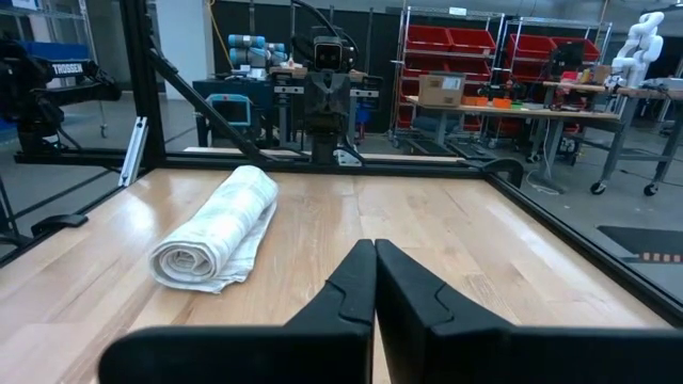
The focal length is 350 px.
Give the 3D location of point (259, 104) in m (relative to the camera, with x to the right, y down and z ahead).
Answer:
(-0.622, -0.681, 2.625)

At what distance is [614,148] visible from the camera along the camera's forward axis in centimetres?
312.9

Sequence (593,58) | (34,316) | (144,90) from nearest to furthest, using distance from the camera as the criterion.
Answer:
1. (34,316)
2. (144,90)
3. (593,58)

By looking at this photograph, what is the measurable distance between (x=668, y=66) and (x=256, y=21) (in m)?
4.187

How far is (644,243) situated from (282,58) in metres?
3.017

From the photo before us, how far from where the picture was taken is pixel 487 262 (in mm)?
454

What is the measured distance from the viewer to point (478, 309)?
6.5 cm

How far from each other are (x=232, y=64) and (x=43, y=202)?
1.560 m

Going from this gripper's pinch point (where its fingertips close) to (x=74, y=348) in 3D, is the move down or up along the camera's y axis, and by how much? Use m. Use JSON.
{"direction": "down", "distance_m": 0.113}

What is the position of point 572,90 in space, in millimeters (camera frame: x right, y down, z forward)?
(2256, -1015, 3358)

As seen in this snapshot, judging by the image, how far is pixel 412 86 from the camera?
3.967 metres

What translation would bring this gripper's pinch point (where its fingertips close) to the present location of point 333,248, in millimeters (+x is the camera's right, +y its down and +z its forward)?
(-22, 55, 362)

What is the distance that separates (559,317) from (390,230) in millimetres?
238

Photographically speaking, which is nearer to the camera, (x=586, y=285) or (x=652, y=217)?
(x=586, y=285)

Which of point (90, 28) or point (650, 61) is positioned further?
point (90, 28)

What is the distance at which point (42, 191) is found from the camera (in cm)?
253.4

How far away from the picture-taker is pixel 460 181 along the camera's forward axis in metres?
0.762

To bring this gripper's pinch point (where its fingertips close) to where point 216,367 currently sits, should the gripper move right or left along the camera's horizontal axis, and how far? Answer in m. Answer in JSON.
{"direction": "left", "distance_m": 0.024}

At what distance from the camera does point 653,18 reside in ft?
8.879

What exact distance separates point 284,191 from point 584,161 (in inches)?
185.70

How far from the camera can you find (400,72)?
4.076 m

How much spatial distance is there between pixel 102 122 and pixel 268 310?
4068mm

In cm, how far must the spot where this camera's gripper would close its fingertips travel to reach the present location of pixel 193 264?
31.0

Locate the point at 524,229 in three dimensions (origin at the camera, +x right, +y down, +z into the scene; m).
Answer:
(0.292, 0.058, 0.552)

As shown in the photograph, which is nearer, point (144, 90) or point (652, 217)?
point (144, 90)

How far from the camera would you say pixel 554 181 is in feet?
11.354

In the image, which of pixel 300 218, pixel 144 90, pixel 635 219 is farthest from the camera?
pixel 635 219
